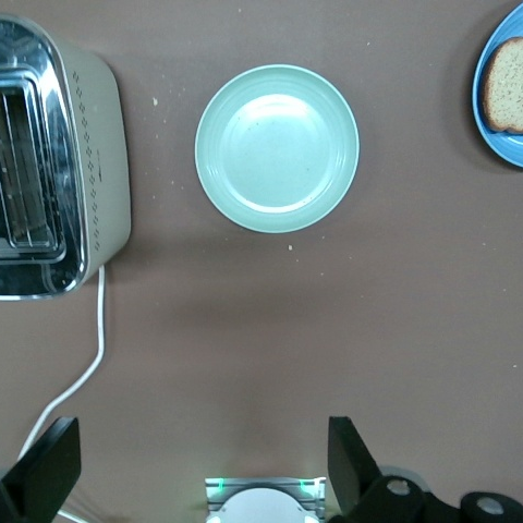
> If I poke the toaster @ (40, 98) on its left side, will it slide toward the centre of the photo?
yes
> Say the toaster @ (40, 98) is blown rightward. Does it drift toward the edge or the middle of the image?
the middle
